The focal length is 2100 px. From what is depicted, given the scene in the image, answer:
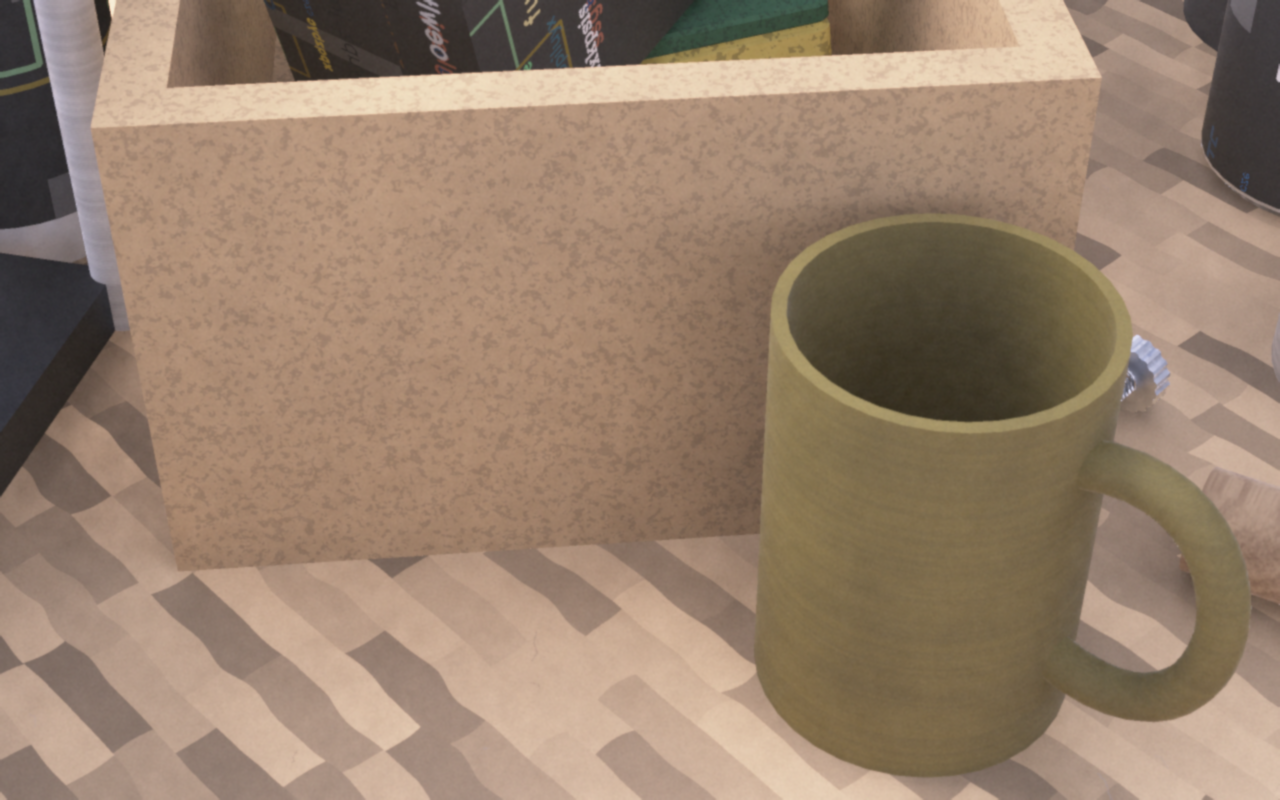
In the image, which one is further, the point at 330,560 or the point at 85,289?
the point at 85,289

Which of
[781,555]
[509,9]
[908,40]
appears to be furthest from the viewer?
[908,40]

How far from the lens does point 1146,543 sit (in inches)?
19.34

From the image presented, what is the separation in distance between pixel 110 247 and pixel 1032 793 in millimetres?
268

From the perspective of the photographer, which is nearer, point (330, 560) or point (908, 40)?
point (330, 560)

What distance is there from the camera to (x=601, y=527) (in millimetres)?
488

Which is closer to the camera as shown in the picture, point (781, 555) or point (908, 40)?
point (781, 555)

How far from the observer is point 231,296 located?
436 mm

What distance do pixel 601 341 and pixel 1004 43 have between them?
0.348 ft

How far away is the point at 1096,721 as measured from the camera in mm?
449

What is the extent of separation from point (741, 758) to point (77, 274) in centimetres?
22.6

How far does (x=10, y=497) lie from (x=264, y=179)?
13.2cm

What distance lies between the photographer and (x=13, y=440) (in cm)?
50.6

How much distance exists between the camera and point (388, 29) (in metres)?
0.477

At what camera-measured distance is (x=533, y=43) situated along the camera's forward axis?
480mm

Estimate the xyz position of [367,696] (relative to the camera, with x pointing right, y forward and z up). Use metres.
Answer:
(-0.059, 0.454, -0.064)

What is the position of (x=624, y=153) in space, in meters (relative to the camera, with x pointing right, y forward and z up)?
(-0.003, 0.422, 0.050)

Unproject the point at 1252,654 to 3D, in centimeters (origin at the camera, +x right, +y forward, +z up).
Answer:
(13.5, 46.4, -5.6)

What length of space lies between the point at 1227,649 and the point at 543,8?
0.207 metres

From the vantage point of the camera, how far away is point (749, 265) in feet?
1.454

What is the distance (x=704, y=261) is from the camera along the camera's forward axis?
0.441 meters

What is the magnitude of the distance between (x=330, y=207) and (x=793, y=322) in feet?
0.315

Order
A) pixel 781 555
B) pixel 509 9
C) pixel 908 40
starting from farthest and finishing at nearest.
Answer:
1. pixel 908 40
2. pixel 509 9
3. pixel 781 555
